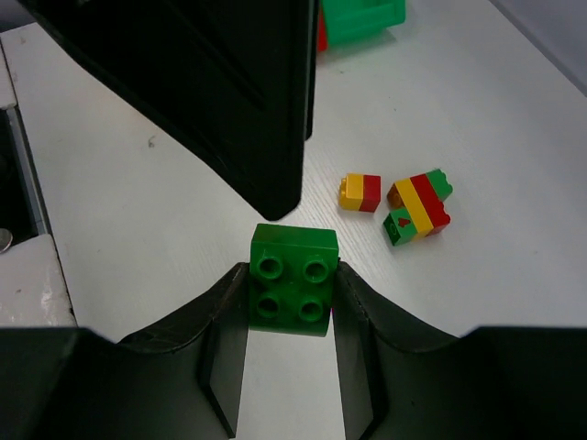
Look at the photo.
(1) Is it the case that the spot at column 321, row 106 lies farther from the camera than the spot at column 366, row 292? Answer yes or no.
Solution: yes
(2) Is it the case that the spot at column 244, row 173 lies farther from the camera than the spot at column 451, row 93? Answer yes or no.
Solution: no
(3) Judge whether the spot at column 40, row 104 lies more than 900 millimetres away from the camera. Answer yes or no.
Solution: no
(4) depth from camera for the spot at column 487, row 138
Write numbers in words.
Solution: four hundred sixty millimetres
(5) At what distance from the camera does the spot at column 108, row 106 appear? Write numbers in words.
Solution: four hundred seventy-four millimetres
